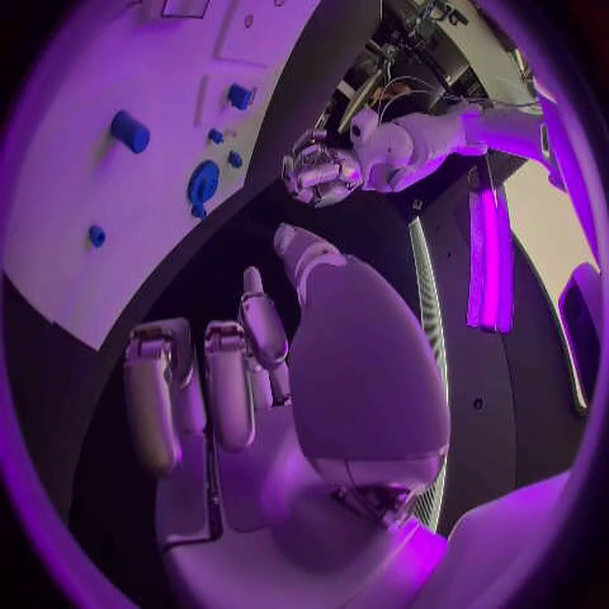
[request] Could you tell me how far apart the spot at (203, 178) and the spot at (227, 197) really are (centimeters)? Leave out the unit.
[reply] 13.9
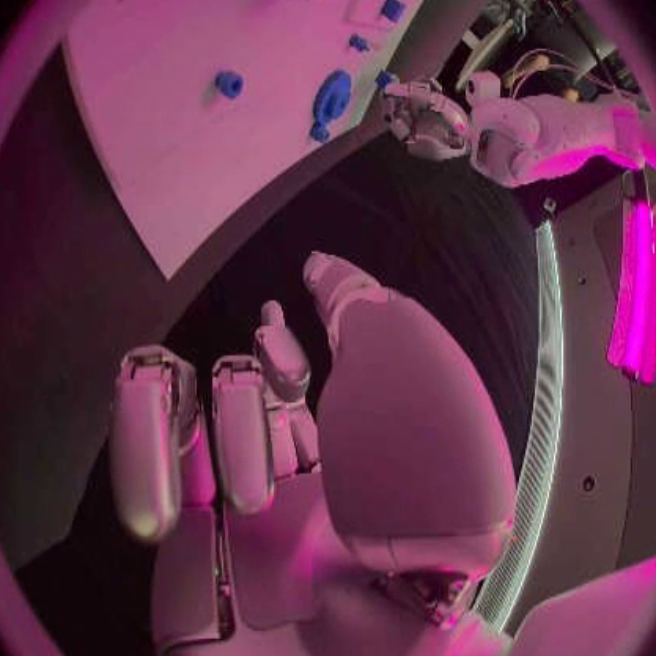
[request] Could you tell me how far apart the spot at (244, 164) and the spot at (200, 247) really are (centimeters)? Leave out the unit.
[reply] 9.1
